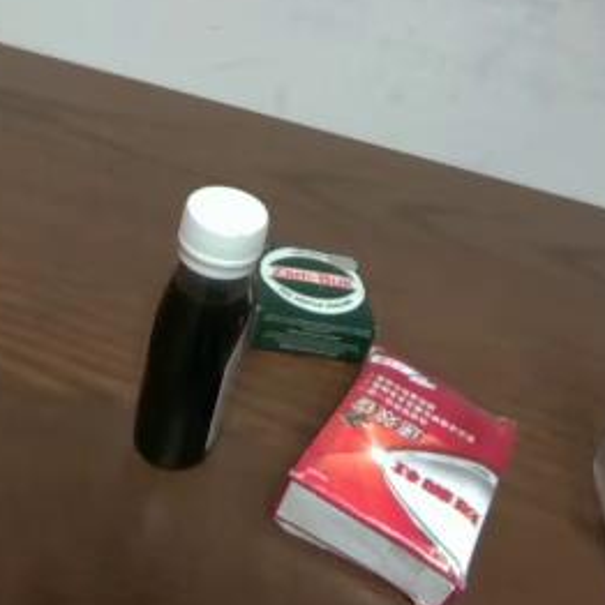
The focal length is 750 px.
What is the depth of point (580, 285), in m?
0.507
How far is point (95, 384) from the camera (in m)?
0.333
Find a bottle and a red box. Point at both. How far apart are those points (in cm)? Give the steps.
Bottle: pixel (202, 322), depth ≈ 26.4 cm
Red box: pixel (386, 499), depth ≈ 26.8 cm
Gap in the image plane ≈ 9.2 cm
Depth gap = 26.8 - 26.4 = 0.4 cm
Distance = √(gap in the image plane² + depth gap²) = √(9.2² + 0.4²) = 9.2 cm
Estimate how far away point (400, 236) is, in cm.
50.6
